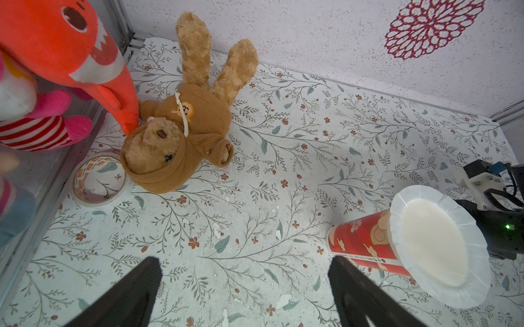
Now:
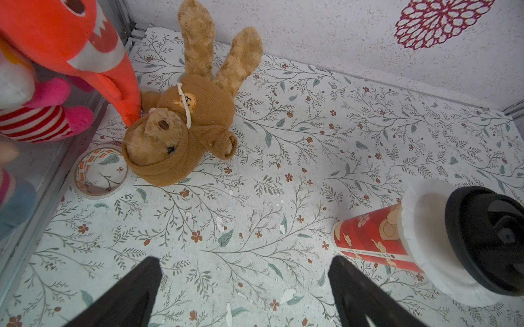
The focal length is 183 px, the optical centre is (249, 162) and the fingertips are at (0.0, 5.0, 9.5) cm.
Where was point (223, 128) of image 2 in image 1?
[219, 136]
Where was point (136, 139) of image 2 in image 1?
[134, 147]
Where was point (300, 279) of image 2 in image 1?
[295, 284]
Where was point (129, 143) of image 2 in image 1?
[127, 151]
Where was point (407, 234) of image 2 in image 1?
[395, 239]
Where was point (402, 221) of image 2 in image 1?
[391, 226]
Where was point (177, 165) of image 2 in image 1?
[174, 173]
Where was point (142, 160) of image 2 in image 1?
[140, 168]
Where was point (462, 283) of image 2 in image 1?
[447, 285]
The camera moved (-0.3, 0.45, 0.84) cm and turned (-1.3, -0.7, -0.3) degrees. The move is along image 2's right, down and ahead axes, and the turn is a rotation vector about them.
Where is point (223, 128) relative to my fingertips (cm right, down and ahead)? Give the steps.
Same point in image 1: (219, 136)
Lens distortion: small
With the camera's turn undone = (219, 136) rotated by (1.3, 0.7, 0.3) degrees = (221, 132)
Parallax in y = 132 − 128 = 4 px, too small to triangulate
Depth by eye ≈ 31.0 cm
Right of the camera ≈ -4.5 cm
Down from the camera ≈ -5.3 cm
Offset = (right, down, depth) − fingertips = (-4.5, -5.3, 31.0) − (0.0, 5.0, 9.5) = (-4.5, -10.3, 21.5) cm
Between the fingers? no
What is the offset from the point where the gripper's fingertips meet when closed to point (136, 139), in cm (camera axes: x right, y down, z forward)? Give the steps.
Same point in image 1: (134, 147)
Lens distortion: small
With the camera's turn undone = (134, 147) rotated by (1.3, 0.7, 0.3) degrees = (137, 142)
Parallax in y = 142 − 139 = 3 px, too small to triangulate
Depth by eye ≈ 27.1 cm
Right of the camera ≈ -16.8 cm
Down from the camera ≈ -3.2 cm
Offset = (right, down, depth) − fingertips = (-16.8, -3.2, 27.1) − (0.0, 5.0, 9.5) = (-16.8, -8.2, 17.6) cm
Between the fingers? no
